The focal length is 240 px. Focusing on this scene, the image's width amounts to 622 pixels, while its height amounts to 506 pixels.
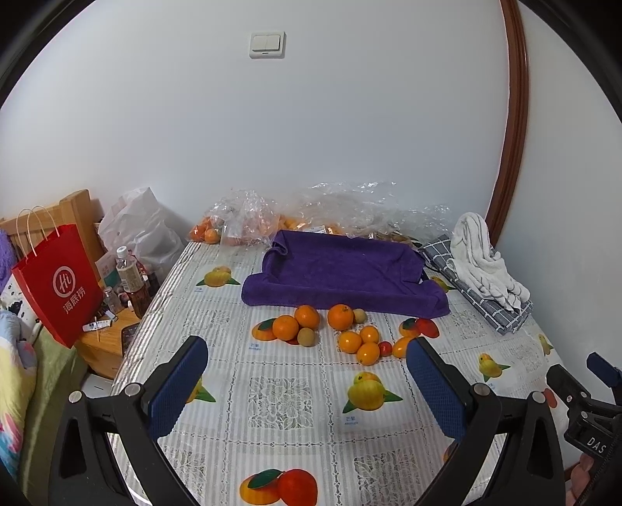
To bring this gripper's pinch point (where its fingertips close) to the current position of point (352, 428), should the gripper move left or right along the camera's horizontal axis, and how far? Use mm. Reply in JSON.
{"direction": "right", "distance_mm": 54}

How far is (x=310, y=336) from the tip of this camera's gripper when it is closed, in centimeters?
21.9

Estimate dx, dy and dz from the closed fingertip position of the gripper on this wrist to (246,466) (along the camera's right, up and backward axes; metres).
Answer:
(-0.067, -0.180, -0.057)

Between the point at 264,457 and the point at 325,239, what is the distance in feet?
1.541

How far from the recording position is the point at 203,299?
1.315 ft

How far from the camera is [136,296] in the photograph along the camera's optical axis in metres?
0.490

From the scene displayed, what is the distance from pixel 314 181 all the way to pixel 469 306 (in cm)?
50.2

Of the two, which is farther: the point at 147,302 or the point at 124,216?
the point at 147,302

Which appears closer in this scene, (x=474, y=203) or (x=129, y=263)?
(x=129, y=263)

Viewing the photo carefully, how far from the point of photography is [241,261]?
50.9 centimetres

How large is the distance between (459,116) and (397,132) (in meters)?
0.231

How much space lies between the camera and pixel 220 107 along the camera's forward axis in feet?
1.592

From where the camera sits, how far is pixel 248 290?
1.309ft

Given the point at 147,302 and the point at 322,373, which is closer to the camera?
the point at 322,373

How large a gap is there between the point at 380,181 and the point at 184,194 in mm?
565

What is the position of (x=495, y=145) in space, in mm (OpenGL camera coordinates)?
(627, 414, -527)

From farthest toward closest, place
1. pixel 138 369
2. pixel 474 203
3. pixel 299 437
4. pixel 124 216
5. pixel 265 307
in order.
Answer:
pixel 474 203
pixel 124 216
pixel 265 307
pixel 138 369
pixel 299 437

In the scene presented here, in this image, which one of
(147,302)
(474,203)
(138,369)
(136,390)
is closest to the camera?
(136,390)

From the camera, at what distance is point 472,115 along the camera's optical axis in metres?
0.483

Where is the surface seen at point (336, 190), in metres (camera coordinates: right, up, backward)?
(0.075, 0.209, -0.600)

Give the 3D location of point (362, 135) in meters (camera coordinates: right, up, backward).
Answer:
(0.144, 0.351, -0.541)

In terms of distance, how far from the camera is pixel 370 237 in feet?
1.939

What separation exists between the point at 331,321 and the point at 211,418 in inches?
9.01

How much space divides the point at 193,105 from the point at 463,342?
83.6 cm

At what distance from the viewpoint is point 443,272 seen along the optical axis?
53.0 centimetres

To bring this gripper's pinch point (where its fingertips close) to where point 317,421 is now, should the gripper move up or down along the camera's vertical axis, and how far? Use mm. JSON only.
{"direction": "down", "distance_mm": 148}

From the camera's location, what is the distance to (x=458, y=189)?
62.0 cm
